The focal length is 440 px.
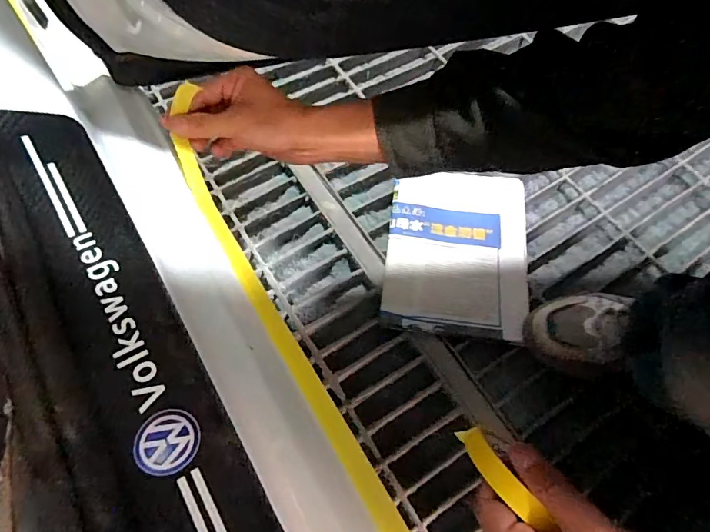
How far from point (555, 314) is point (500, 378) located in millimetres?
110

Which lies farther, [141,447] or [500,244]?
[500,244]

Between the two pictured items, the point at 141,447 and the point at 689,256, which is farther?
the point at 689,256

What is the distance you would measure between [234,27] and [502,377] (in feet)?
1.673

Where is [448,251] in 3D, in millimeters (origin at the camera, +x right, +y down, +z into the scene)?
(138, -22, 660)

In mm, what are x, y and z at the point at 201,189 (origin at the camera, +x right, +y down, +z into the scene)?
(-130, -65, 379)

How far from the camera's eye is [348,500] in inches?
9.98

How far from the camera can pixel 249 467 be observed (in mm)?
225

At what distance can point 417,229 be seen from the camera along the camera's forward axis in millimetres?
672

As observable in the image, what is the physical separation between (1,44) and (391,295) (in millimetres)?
471

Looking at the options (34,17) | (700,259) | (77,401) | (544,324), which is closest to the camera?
(77,401)

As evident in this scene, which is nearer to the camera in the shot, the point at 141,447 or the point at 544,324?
the point at 141,447

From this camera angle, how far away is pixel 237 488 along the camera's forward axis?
214mm

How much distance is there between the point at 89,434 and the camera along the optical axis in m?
0.205

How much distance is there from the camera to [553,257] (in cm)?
69.4

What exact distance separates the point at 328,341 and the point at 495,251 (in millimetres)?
280

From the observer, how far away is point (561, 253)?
0.698 m

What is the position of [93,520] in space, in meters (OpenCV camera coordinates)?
(-0.109, 0.106, 0.186)

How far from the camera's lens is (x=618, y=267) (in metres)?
0.666

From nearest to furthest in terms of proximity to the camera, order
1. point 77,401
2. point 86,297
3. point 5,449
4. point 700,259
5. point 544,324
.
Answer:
point 5,449, point 77,401, point 86,297, point 544,324, point 700,259

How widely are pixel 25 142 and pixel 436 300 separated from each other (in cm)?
48.3

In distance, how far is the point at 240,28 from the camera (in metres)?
0.254

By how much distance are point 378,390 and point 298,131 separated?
1.152 feet
